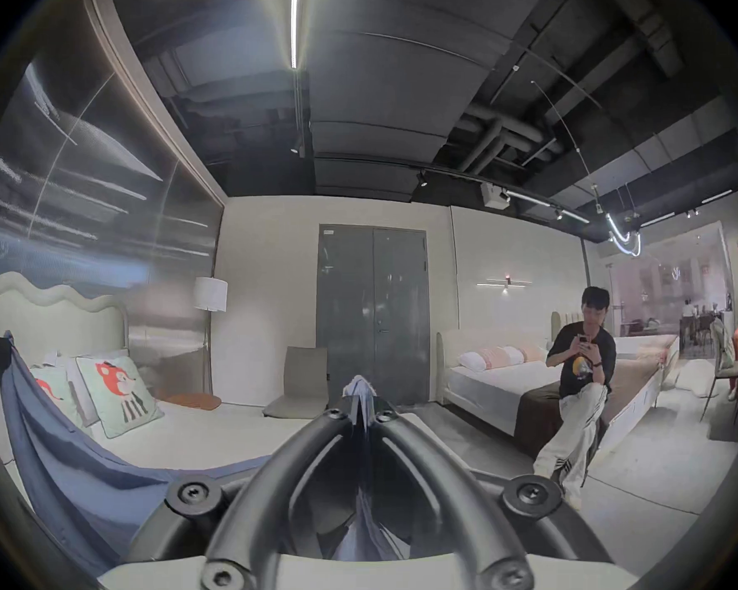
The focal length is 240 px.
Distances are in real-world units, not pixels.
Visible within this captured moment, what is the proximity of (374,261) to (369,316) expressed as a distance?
2.297ft

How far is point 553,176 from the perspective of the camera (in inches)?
106.26

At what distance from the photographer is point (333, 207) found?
118.28 inches

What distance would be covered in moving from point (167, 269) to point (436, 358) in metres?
3.214

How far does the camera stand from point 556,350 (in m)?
1.213

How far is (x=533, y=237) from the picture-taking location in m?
3.525

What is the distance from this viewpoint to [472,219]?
3.318 metres

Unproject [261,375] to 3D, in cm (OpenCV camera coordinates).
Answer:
(-128.6, 96.0, 254.4)

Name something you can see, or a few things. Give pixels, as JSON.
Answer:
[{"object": "person", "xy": [579, 378]}]

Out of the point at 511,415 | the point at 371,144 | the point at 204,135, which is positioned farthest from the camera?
the point at 204,135

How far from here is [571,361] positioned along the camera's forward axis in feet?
3.695

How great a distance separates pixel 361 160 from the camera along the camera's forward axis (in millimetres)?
2309

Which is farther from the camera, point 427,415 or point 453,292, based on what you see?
point 453,292

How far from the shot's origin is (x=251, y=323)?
261.9cm

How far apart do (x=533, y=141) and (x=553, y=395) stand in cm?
345.7

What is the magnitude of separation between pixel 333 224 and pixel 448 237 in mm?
1631

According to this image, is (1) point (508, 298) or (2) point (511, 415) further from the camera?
(1) point (508, 298)

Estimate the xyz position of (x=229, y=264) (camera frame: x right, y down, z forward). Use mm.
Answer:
(-1782, -395, 2676)
